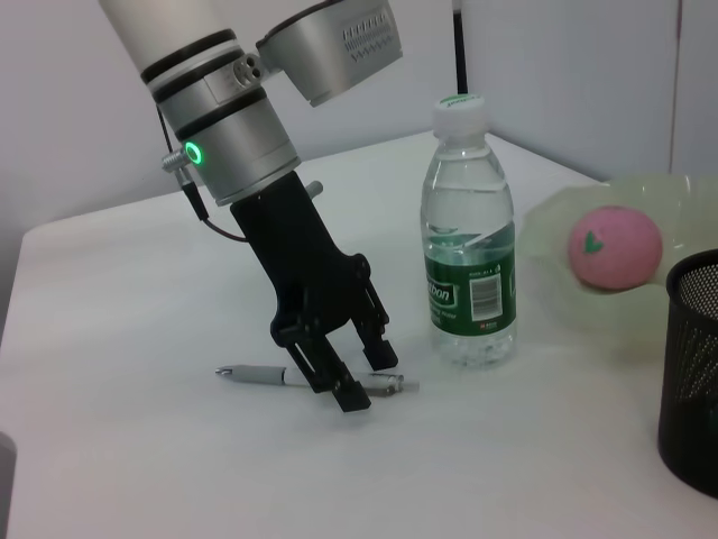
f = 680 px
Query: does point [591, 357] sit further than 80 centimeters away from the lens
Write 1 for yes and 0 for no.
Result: 0
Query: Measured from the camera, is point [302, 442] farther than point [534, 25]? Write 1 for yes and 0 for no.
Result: 0
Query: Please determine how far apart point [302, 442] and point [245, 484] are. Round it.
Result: 4 centimeters
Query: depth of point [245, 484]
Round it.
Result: 40 centimeters
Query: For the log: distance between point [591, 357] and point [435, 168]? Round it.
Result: 17 centimeters
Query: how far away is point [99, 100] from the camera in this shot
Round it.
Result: 83 centimeters
